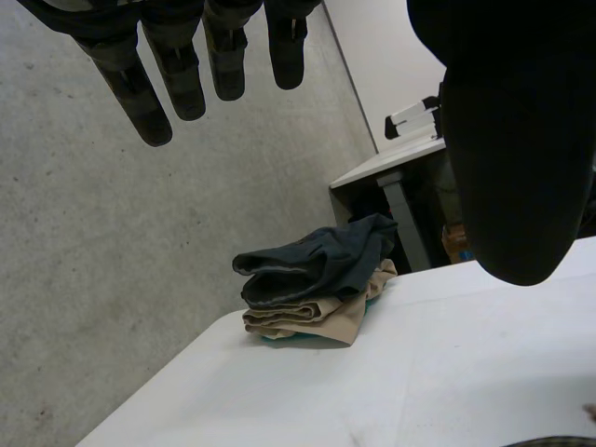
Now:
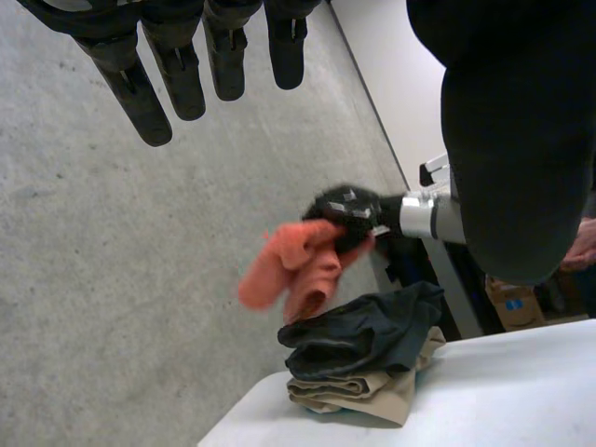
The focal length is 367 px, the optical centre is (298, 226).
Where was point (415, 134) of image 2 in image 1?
[383, 87]
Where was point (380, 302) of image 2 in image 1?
[335, 233]
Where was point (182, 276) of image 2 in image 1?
[136, 212]
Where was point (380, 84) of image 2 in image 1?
[350, 32]
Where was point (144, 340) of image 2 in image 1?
[96, 274]
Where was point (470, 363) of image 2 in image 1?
[418, 291]
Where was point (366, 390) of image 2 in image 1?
[318, 314]
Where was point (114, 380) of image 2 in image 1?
[63, 312]
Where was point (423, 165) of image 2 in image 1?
[388, 117]
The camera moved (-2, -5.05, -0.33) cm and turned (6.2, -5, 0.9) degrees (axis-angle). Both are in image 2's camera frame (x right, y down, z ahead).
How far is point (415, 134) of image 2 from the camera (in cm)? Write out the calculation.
Same point in image 1: (383, 87)
Lens distortion: small
Without the rotation = (383, 87) rotated by (-6.2, 5, -0.9) degrees = (412, 127)
Parallax in y = 127 - 134 = -7 px, too small to triangulate
Depth ~ 253.1 cm
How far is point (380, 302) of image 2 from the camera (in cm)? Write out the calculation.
Same point in image 1: (335, 233)
Lens distortion: small
Without the rotation = (335, 233) rotated by (-6.2, 5, -0.9) degrees = (369, 272)
Parallax in y = 272 - 302 = -30 px
Pixels from centre = 272 - 226 = 46 px
Depth = (focal length * move down - pixels from centre * move ahead) / parallax = (367 * (-5.05) - 46 * (-0.33)) / (-30) = (-1853.35 - (-15.18)) / (-30) = -1838.17 / (-30) = 61.3 cm
